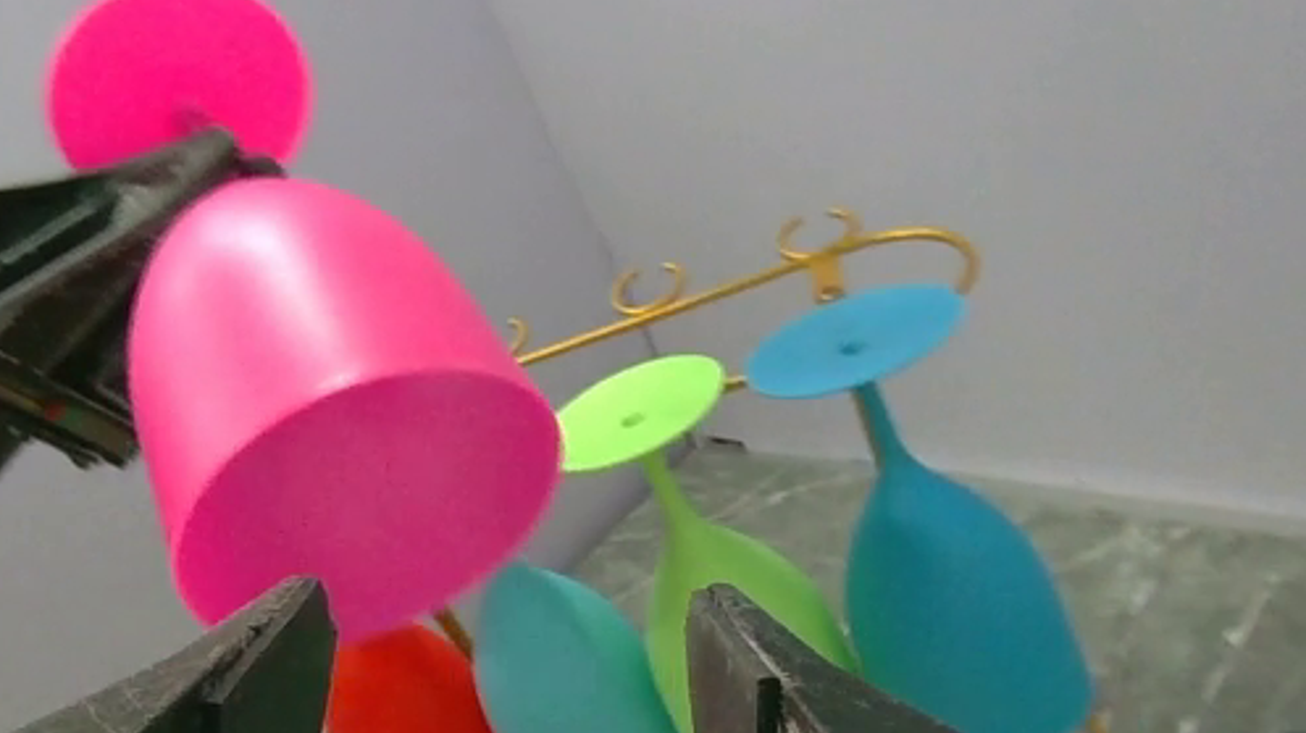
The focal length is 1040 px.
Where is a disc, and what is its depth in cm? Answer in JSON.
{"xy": [169, 56], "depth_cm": 28.6}
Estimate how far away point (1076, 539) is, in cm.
69.8
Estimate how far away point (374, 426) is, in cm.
18.9
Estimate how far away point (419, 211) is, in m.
0.823
